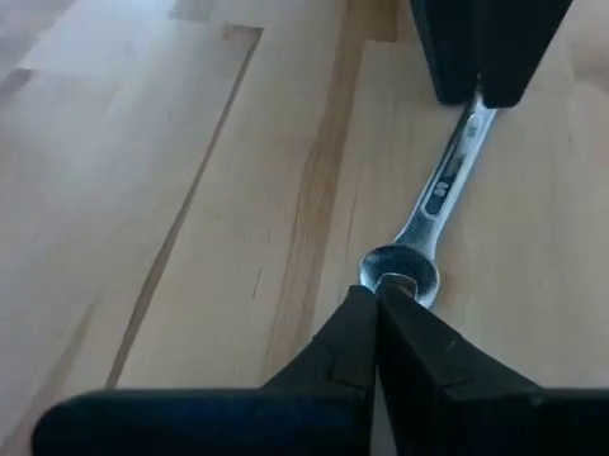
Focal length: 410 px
(1) Estimate depth: the slim silver wrench at <437, 208>. Roughly is fine. Reply in plain English.
Solution: From where the picture was taken, the slim silver wrench at <437, 208> is about 0.13 m away.
(2) Tell me the distance from the camera to the spot at <8, 427>. Roughly is fine. Reply in plain English.
Solution: Along the camera's viewing axis, the spot at <8, 427> is 0.11 m out.
(3) please estimate depth for the spot at <569, 91>
Roughly is fine. Reply in plain English.
Solution: The spot at <569, 91> is at a depth of 0.15 m.
